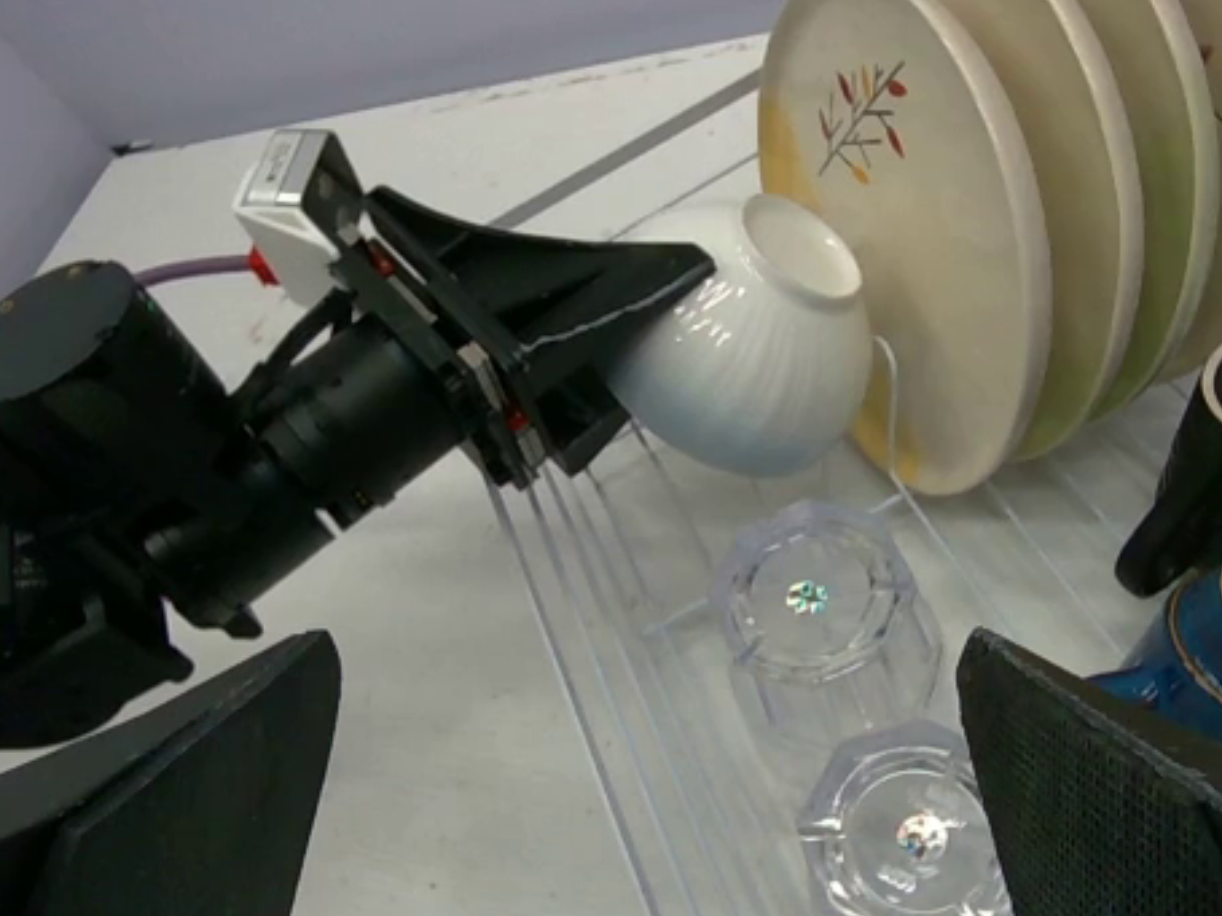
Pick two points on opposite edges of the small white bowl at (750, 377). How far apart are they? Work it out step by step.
Real size ≈ 10.1 cm
Edges: (730, 470), (757, 194)
Apparent size = sqrt((757 - 730)^2 + (470 - 194)^2) = 277 px
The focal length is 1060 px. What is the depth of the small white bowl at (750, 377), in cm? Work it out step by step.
Depth = focal length * real size / apparent size = 1060 * 10.1 / 277 = 38.6 cm
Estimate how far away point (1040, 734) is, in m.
0.115
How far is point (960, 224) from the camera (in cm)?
36.5
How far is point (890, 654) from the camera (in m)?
0.337
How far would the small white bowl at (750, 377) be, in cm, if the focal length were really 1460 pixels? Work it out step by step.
Depth = focal length * real size / apparent size = 1460 * 10.1 / 277 = 53.2 cm
